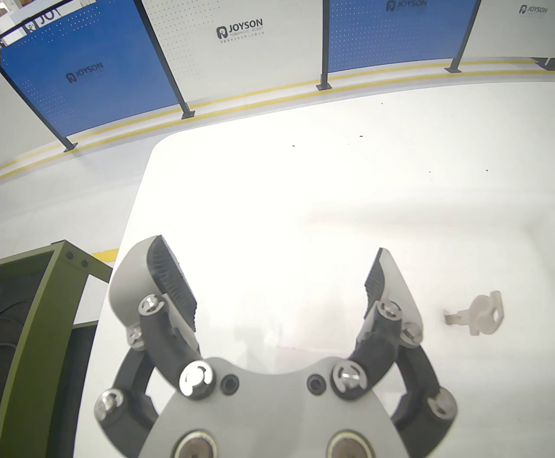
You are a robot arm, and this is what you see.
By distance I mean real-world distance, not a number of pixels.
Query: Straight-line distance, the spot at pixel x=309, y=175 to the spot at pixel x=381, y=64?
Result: Around 2.83m.
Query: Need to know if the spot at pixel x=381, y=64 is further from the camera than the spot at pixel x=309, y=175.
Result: Yes.
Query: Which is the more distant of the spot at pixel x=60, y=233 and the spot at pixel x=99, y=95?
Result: The spot at pixel x=99, y=95.
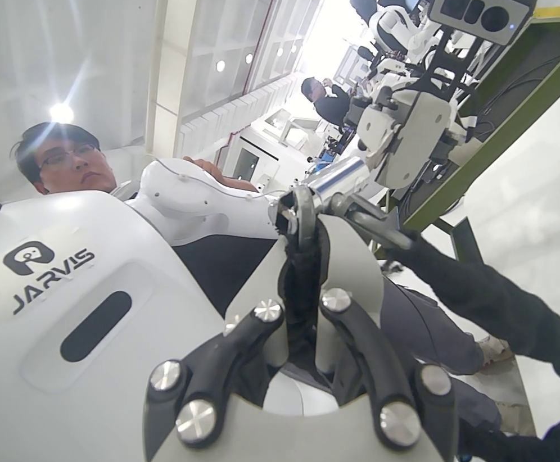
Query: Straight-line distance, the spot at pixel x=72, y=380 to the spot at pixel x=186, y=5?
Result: Around 4.93m.
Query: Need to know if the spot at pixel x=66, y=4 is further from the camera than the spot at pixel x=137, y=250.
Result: Yes.
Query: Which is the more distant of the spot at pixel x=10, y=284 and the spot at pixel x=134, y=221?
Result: The spot at pixel x=134, y=221.
